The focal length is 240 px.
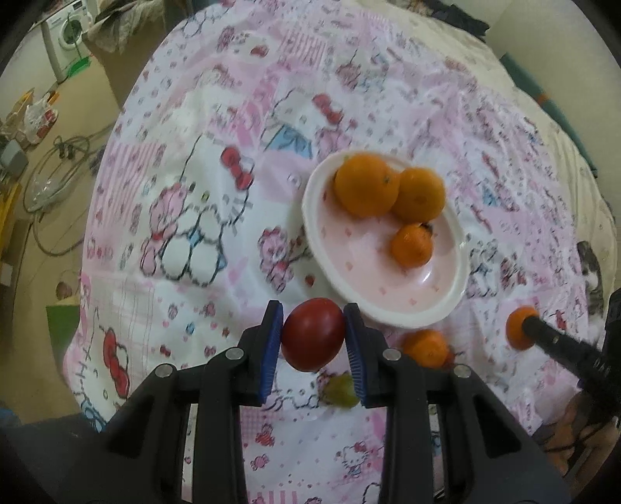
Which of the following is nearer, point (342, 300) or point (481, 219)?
point (342, 300)

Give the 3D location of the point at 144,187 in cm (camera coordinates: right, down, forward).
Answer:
(-16.2, -6.0, 18.5)

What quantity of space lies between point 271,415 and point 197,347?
0.076 m

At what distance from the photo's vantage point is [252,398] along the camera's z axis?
64mm

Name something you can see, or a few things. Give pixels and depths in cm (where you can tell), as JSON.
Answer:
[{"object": "yellow-green fruit", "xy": [342, 392], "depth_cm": 16.2}, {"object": "hose", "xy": [58, 182]}, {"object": "small tangerine", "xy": [411, 245], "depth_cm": 21.2}, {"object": "dark red tomato", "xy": [312, 334], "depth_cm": 10.4}, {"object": "white oval plate", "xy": [382, 310], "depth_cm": 18.7}, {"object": "cartoon-cat bedsheet", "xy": [186, 163], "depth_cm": 18.6}]

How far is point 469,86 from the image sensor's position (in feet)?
1.230

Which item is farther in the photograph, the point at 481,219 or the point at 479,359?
the point at 481,219

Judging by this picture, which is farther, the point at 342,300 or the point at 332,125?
the point at 332,125

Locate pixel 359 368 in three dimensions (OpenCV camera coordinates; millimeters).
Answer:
(17, 43, 77)

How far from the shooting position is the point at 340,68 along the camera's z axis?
329 mm

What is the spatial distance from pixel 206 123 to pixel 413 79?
1.307 ft

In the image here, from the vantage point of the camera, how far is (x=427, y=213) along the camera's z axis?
8.91 inches

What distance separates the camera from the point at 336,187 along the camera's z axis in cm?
22.1

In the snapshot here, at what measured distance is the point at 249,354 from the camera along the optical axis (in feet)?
0.260

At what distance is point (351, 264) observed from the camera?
216mm

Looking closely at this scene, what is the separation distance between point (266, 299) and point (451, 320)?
0.195 m

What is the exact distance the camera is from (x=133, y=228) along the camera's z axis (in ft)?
0.563

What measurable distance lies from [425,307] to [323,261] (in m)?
0.112
